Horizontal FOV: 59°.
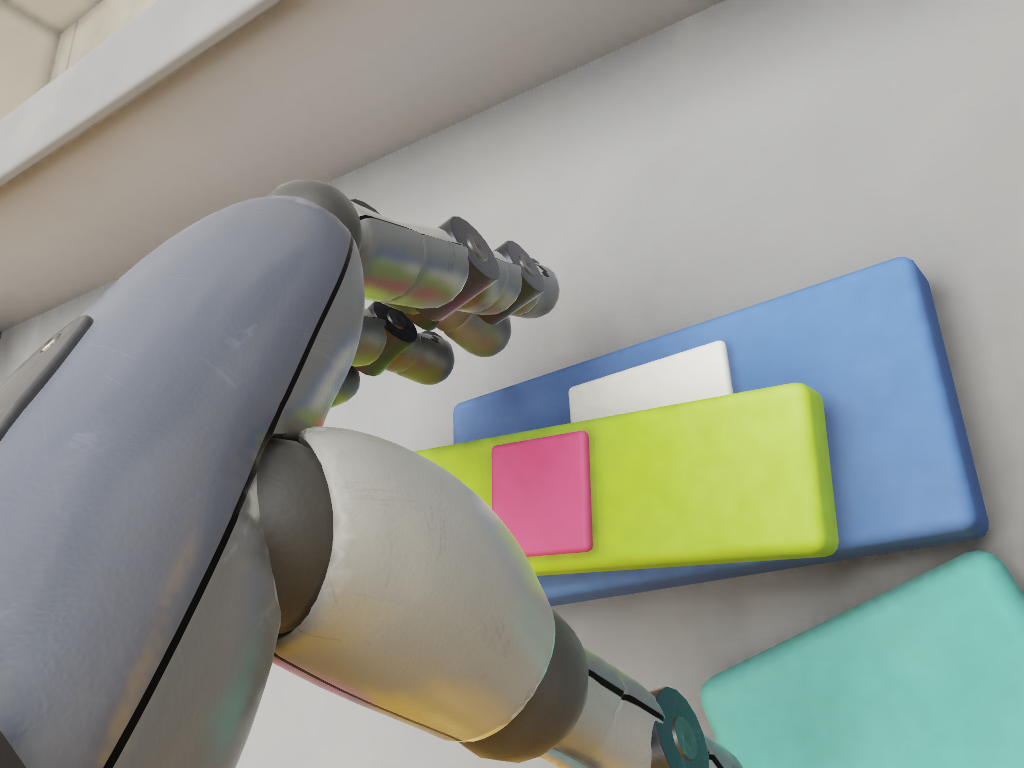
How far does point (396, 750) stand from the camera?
26.0cm

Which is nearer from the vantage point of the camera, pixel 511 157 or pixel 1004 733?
pixel 1004 733

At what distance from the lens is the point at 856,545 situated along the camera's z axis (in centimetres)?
18.3

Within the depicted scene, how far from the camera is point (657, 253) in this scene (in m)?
0.252

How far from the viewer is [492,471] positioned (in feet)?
0.729

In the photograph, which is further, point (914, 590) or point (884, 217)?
point (884, 217)

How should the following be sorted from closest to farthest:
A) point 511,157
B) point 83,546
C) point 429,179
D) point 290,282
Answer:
point 83,546 < point 290,282 < point 511,157 < point 429,179

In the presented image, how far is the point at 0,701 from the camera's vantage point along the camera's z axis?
68 mm

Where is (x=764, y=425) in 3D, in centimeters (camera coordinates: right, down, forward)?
(5.2, 0.9, 18.5)

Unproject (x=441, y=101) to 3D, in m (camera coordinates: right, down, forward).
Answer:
(-0.024, -0.097, 0.310)

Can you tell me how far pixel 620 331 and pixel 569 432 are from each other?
0.160 feet

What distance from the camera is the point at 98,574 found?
0.077 metres

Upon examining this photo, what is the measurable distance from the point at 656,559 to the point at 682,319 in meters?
0.073

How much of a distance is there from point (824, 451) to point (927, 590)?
33 mm

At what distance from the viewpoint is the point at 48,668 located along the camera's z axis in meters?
0.071

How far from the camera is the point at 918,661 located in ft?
0.571

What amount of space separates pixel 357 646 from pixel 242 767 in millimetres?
231

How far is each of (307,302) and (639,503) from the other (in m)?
0.106

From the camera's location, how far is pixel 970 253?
19.9 centimetres

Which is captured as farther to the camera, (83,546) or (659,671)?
(659,671)

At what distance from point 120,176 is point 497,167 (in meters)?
0.164

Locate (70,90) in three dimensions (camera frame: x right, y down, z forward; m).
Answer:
(-0.162, -0.108, 0.331)

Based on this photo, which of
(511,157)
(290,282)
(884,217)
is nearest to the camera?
(290,282)
